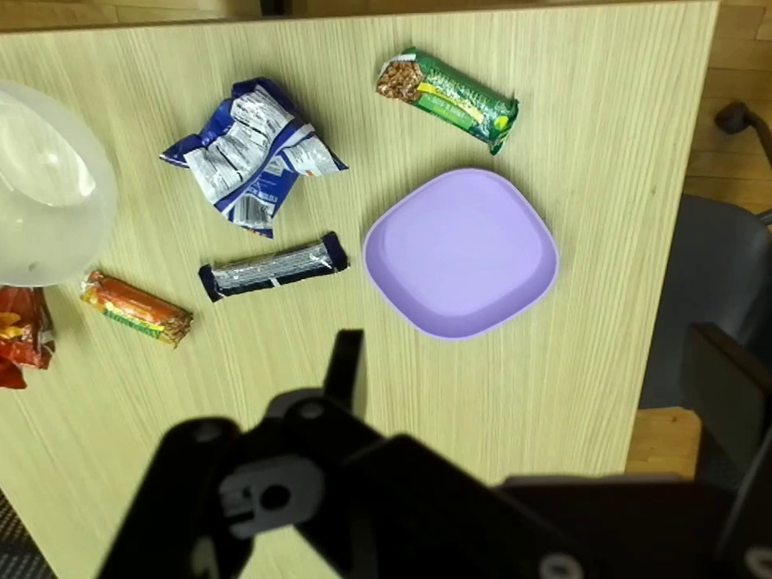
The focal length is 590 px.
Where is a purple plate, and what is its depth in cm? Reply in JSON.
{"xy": [460, 254], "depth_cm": 64.1}
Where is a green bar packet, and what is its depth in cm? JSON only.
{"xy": [417, 81], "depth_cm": 52.2}
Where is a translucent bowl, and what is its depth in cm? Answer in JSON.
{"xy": [6, 194], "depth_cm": 61.2}
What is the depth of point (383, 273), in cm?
64.5
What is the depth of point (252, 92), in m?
0.514
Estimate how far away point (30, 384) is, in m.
0.763
